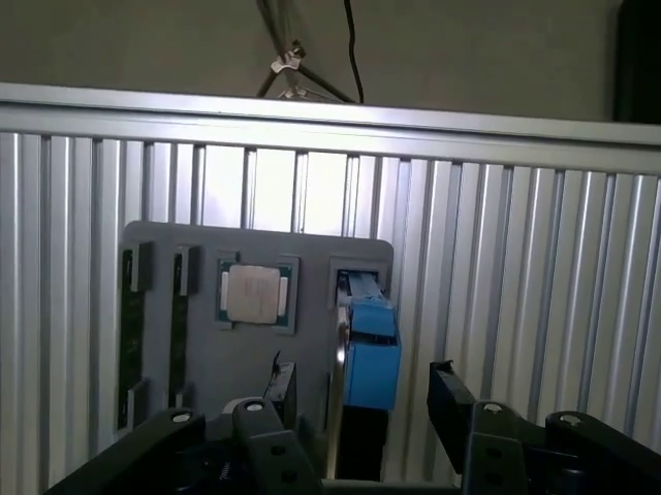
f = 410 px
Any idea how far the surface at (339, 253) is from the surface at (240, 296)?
8.0 centimetres
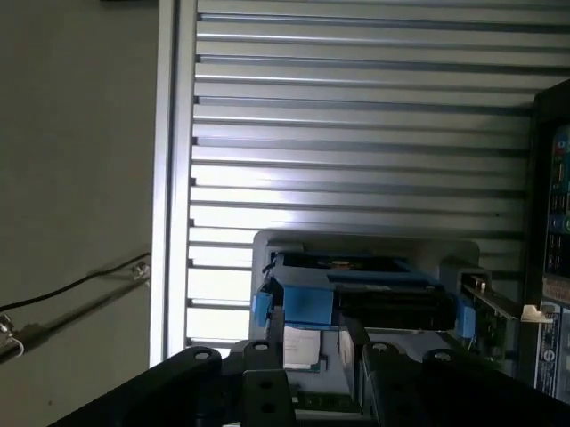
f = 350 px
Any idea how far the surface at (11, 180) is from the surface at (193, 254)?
118.2 centimetres
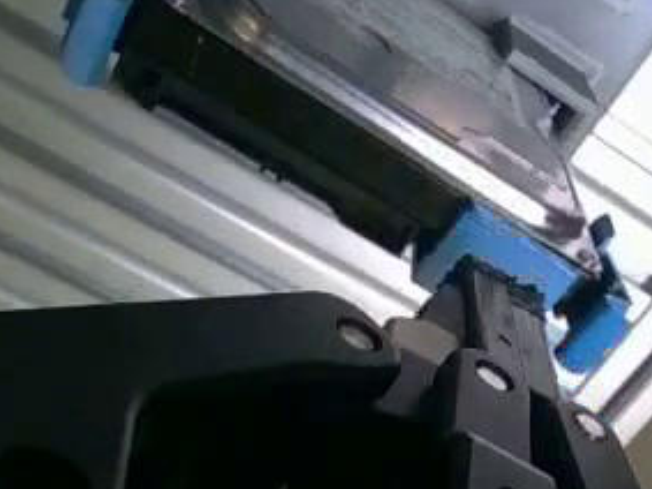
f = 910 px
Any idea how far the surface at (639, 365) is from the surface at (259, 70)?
25.6 centimetres
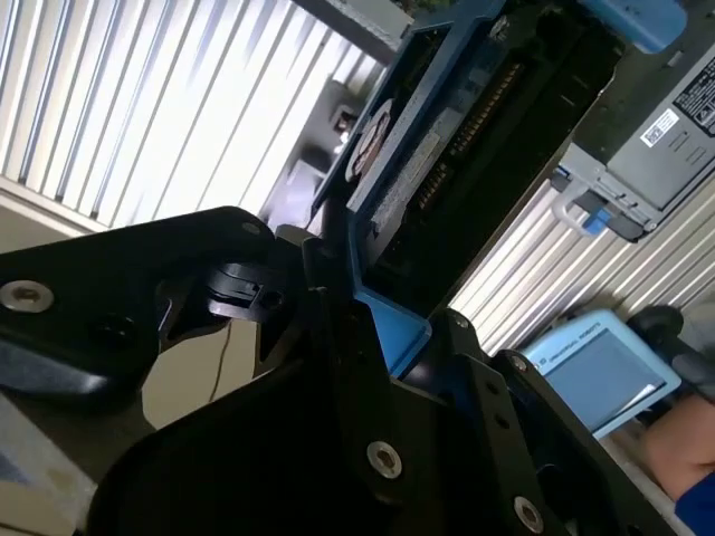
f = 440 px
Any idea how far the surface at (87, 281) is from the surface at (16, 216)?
58.0 centimetres
